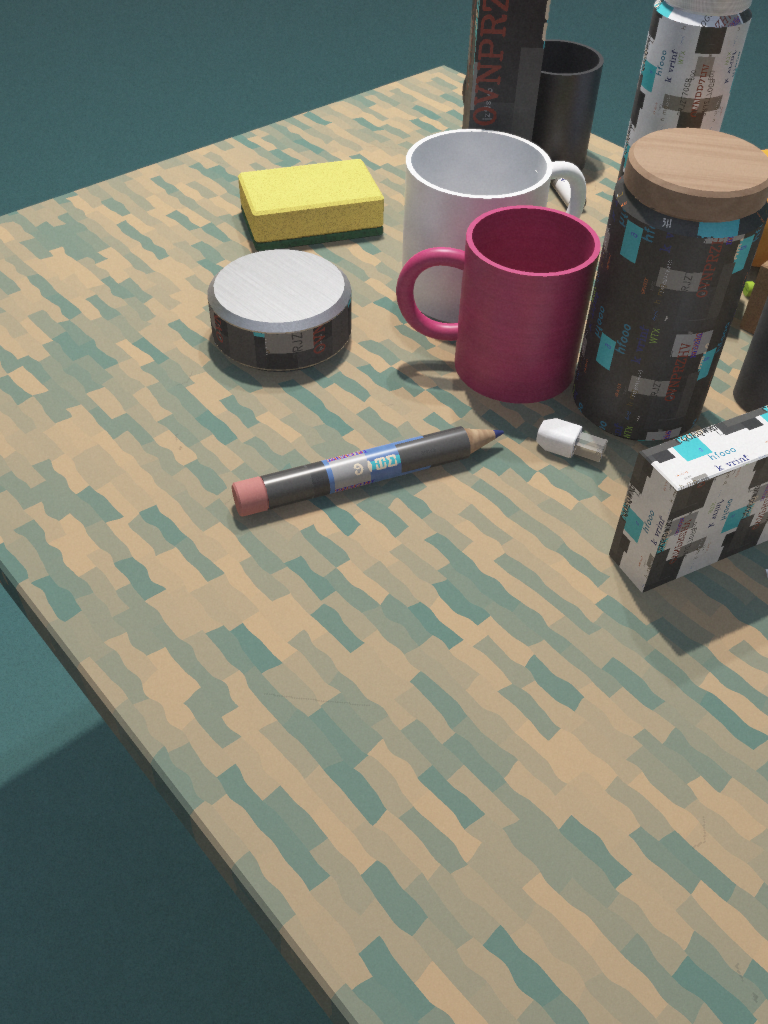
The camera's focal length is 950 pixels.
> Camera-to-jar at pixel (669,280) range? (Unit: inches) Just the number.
17.6
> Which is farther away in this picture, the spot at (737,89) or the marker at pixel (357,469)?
spot at (737,89)
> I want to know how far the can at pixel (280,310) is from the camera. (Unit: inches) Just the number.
21.4
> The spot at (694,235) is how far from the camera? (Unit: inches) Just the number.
16.9
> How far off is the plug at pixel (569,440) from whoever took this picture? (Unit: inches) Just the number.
19.9
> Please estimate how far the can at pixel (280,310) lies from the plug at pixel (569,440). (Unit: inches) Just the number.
7.1
